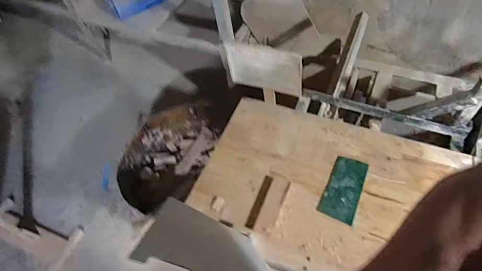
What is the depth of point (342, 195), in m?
0.862
